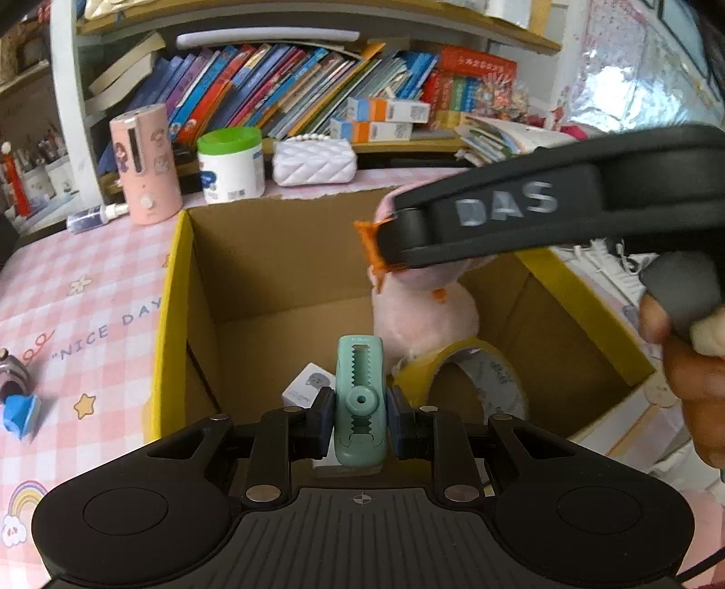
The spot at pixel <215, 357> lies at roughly 253 mm from the camera.
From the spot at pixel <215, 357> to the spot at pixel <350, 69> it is 546 mm.
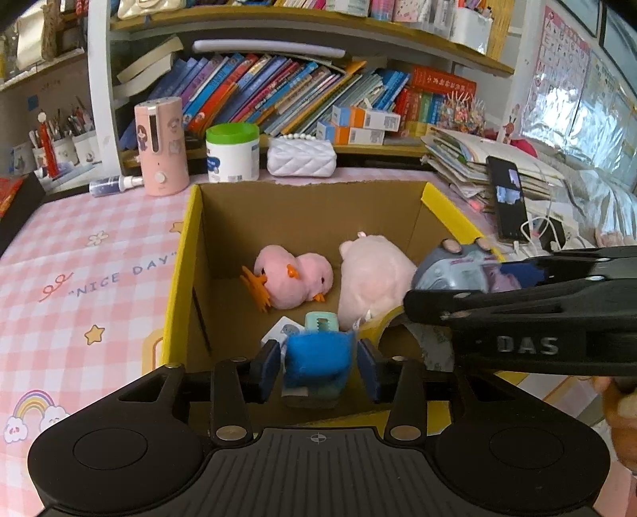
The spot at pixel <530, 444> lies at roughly 47 mm from the camera.
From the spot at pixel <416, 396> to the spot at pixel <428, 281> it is 93 mm.
